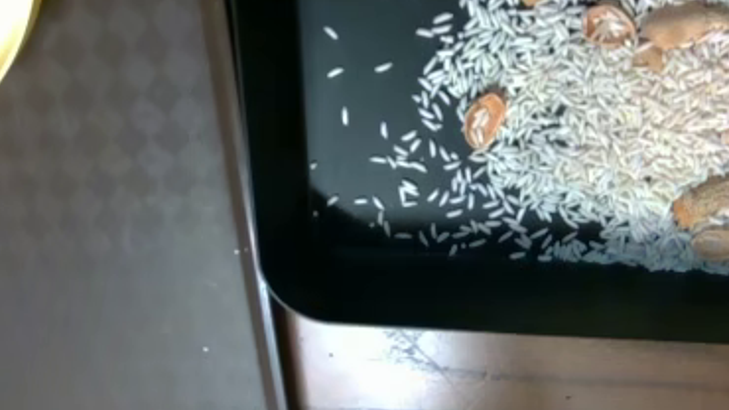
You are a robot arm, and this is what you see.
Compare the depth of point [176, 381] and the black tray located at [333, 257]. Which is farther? point [176, 381]
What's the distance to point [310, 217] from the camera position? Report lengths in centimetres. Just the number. 25.7
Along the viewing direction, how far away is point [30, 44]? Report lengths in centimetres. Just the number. 25.1
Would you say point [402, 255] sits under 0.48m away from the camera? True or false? True.
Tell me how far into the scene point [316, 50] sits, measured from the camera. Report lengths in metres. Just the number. 0.235
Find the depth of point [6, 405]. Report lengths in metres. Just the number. 0.324
